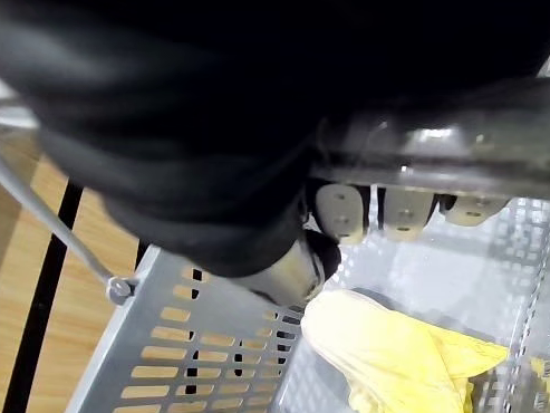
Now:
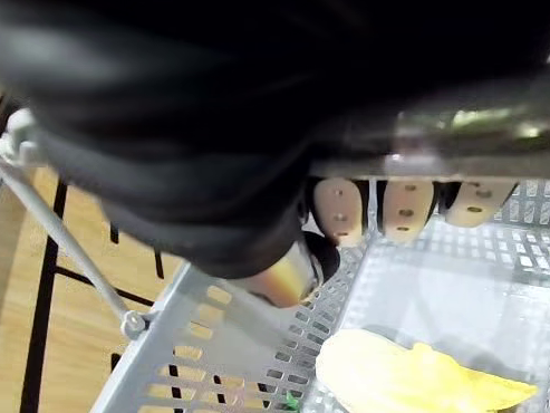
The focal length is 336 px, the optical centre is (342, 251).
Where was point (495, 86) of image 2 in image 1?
on the gripper
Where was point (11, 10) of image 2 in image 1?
on the gripper
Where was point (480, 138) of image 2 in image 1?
moved
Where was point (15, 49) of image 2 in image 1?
on the gripper
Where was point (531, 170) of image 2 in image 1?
on the gripper
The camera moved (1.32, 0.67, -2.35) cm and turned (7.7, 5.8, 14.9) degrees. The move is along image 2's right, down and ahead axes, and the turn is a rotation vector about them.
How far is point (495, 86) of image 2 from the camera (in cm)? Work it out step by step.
Match in image 1: it moves with the camera, so can't triangulate
Estimated depth ≈ 5.4 cm
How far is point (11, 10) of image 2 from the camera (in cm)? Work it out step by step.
Match in image 1: it moves with the camera, so can't triangulate
Estimated depth ≈ 3.8 cm
